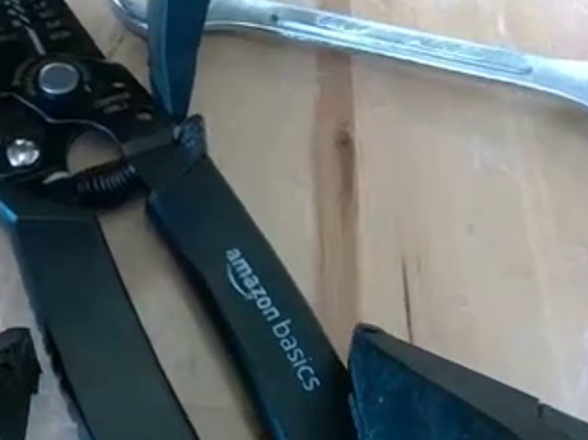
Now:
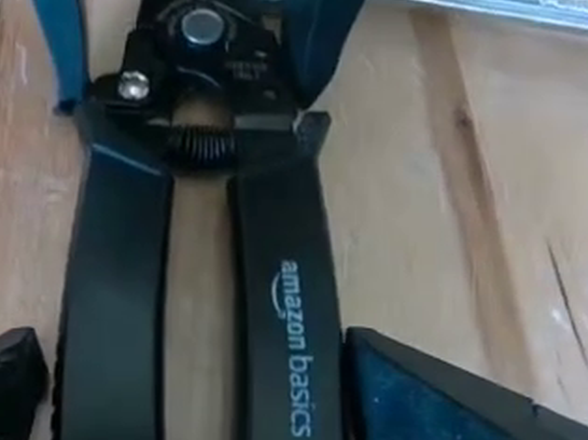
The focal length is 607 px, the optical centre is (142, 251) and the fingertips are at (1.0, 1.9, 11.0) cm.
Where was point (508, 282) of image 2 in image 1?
[356, 289]
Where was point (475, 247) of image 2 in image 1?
[331, 255]
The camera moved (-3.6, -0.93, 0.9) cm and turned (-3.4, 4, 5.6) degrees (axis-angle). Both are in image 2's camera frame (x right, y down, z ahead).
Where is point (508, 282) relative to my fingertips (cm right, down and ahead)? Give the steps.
In image 1: (356, 289)
Lens distortion: small
With the camera's turn undone = (356, 289) rotated by (3.4, -4, -5.6) degrees = (310, 234)
Parallax in x = 310 - 508 = -198 px
Pixels from centre = 310 - 142 = 168 px
Depth = (focal length × move right - pixels from centre × move ahead) / parallax = (607 × (-3.6) - 168 × 0.9) / (-198) = (-2185.2 - 151.2) / (-198) = -2336.4 / (-198) = 11.8 cm
Right of the camera = (x - centre x) × depth / focal length = (508 - 142) × 11.8 / 607 = 7.1 cm
Down from the camera = (y - centre y) × depth / focal length = (282 - 251) × 11.8 / 607 = 0.6 cm
Offset = (right, down, depth) - fingertips = (7.1, 0.6, 11.8) - (1.0, 1.9, 11.0) = (6.1, -1.3, 0.8) cm
Would closing now pinch that exact spot? no
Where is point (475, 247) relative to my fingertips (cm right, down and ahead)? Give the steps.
In image 1: (331, 255)
Lens distortion: small
With the camera's turn undone = (331, 255) rotated by (3.4, -4, -5.6) degrees = (284, 203)
Parallax in x = 284 - 475 = -191 px
Pixels from centre = 284 - 142 = 142 px
Depth = (focal length × move right - pixels from centre × move ahead) / parallax = (607 × (-3.6) - 142 × 0.9) / (-191) = (-2185.2 - 127.8) / (-191) = -2313 / (-191) = 12.1 cm
Right of the camera = (x - centre x) × depth / focal length = (475 - 142) × 12.1 / 607 = 6.6 cm
Down from the camera = (y - centre y) × depth / focal length = (247 - 251) × 12.1 / 607 = -0.1 cm
Offset = (right, down, depth) - fingertips = (6.6, -0.1, 12.1) - (1.0, 1.9, 11.0) = (5.6, -2.0, 1.1) cm
Would closing now pinch that exact spot? no
